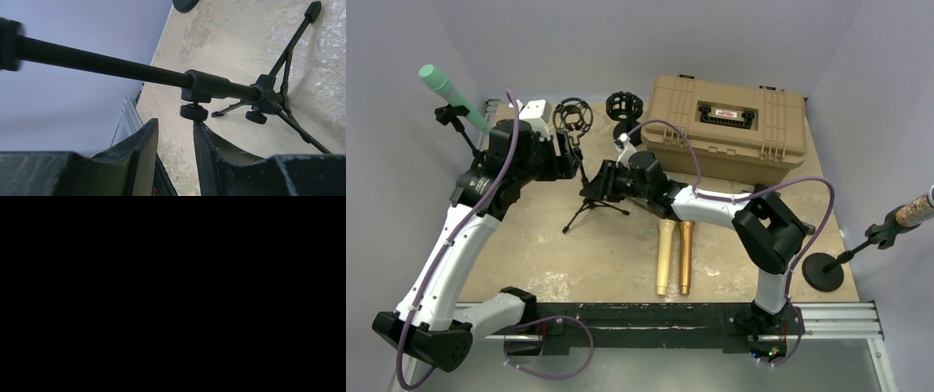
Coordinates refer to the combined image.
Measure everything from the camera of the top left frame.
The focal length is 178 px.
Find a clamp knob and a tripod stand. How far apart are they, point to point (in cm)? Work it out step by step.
Clamp knob: pixel (193, 111), depth ≈ 13.2 cm
Tripod stand: pixel (212, 86), depth ≈ 13.5 cm
Difference in the image plane ≈ 2.4 cm
Depth difference = 13.5 − 13.2 = 0.3 cm
Distance = √(difference in the image plane² + depth difference²) = √(2.4² + 0.3²) = 2.4 cm
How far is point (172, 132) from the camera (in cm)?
41.2
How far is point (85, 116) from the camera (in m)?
0.613
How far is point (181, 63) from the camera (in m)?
0.409
